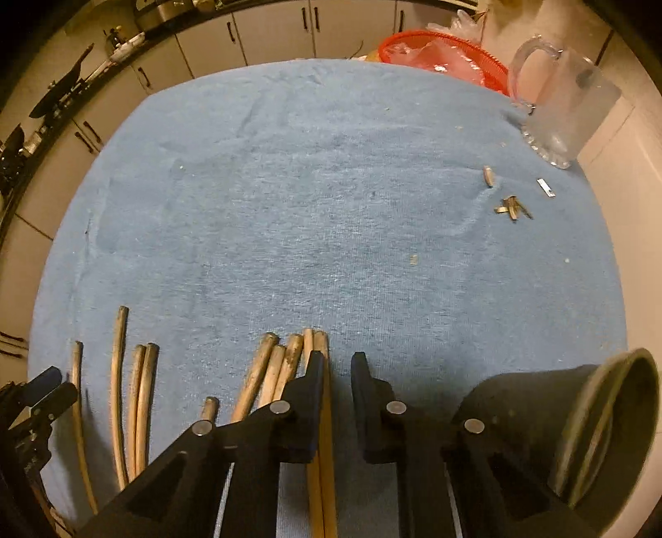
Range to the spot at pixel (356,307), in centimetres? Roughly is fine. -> 14 cm.
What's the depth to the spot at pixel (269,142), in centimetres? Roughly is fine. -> 18 cm.
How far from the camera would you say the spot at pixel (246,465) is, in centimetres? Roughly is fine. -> 5 cm.
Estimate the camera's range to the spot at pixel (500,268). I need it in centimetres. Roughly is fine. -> 14 cm.
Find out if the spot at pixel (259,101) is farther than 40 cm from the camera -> No.
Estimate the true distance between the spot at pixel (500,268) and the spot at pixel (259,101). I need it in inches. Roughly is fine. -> 11 in.
